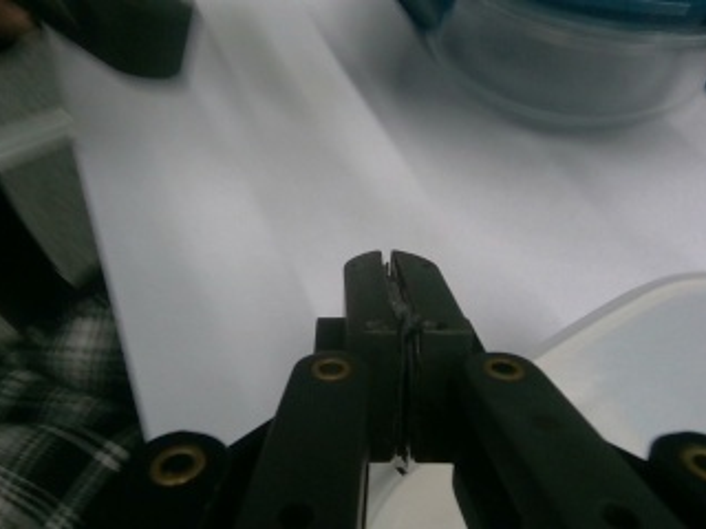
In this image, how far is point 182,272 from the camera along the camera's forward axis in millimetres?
175

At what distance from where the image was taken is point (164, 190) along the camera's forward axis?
19.0cm

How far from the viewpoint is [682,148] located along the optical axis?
18.9 cm

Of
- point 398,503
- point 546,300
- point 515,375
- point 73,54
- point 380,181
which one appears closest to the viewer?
point 515,375

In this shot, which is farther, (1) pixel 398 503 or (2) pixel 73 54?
(2) pixel 73 54

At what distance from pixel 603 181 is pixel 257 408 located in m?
0.152

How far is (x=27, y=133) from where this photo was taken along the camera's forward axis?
3.505 ft

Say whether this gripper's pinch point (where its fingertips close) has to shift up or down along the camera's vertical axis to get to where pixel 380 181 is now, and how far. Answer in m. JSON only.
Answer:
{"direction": "up", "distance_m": 0.039}

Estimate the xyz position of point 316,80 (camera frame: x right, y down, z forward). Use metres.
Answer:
(-0.016, -0.082, 0.212)

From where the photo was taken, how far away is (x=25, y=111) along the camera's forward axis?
109.4 cm

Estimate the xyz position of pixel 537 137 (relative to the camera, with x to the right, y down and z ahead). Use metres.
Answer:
(0.074, -0.051, 0.194)

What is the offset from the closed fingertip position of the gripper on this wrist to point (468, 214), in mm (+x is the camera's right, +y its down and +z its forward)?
(36, -25, 68)

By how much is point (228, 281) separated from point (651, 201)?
0.523 ft

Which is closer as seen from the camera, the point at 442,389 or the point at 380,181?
the point at 442,389

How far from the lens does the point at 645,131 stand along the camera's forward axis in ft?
0.634

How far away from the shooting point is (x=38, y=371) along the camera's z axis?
25.5cm

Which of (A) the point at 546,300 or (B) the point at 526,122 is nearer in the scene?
(A) the point at 546,300

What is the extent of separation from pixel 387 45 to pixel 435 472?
0.180m

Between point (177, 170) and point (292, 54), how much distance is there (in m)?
0.077

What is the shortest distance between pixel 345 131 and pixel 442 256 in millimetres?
69

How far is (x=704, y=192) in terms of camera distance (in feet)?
0.591

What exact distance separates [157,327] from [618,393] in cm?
15.4

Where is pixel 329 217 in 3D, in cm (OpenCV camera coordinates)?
(-0.9, -1.8, 18.2)

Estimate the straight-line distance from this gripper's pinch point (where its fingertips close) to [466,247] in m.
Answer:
0.072

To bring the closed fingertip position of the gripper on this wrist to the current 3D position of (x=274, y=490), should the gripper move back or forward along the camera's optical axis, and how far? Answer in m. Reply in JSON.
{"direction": "back", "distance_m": 0.064}

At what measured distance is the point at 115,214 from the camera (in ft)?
0.610

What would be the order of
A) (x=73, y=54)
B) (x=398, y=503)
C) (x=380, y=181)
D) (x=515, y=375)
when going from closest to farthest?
(x=515, y=375), (x=398, y=503), (x=380, y=181), (x=73, y=54)
